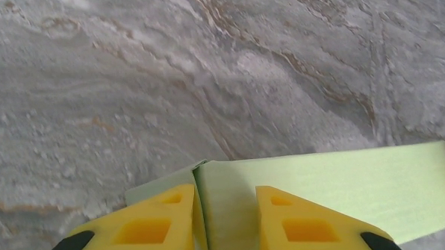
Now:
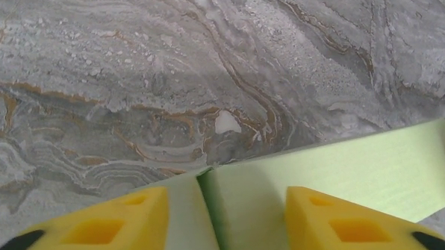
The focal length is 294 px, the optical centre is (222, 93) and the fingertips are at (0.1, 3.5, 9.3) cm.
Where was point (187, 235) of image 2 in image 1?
out of view
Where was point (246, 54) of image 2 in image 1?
[240, 121]
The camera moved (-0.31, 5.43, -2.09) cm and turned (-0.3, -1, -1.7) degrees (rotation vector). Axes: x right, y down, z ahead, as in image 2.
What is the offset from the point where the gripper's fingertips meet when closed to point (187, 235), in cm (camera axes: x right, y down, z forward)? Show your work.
In image 1: out of view, so can't triangulate
Depth by eye: about 9.2 cm
Right of the camera = (x - centre x) * depth / focal length = (187 - 222) * 9.2 / 294 = -1.1 cm
Down from the camera = (y - centre y) * depth / focal length = (235 - 93) * 9.2 / 294 = 4.4 cm
From the fingertips = (right, down, depth) - fingertips = (-1.1, 4.4, 9.2) - (0.1, 3.5, 9.3) = (-1.2, 0.9, -0.1) cm
Between the fingers? yes
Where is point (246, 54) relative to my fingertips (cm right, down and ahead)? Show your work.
In image 1: (240, 121)
Lens distortion: small
Corrected for the turn = (240, 121) rotated by (0.3, 1, 1.7) degrees = (244, 120)
Disparity in y = 120 - 54 = 66 px
Pixels from centre = 120 - 93 = 27 px
Depth = (focal length * move down - pixels from centre * move ahead) / disparity = (294 * 5.43 - 27 * (-2.09)) / 66 = (1596.42 - (-56.43)) / 66 = 1652.85 / 66 = 25.0 cm
Right of the camera = (x - centre x) * depth / focal length = (246 - 222) * 25.0 / 294 = 2.0 cm
Down from the camera = (y - centre y) * depth / focal length = (54 - 93) * 25.0 / 294 = -3.3 cm
From the fingertips = (right, down, depth) - fingertips = (2.0, -3.3, 25.0) - (0.1, 3.5, 9.3) = (1.9, -6.8, 15.7) cm
Between the fingers? no
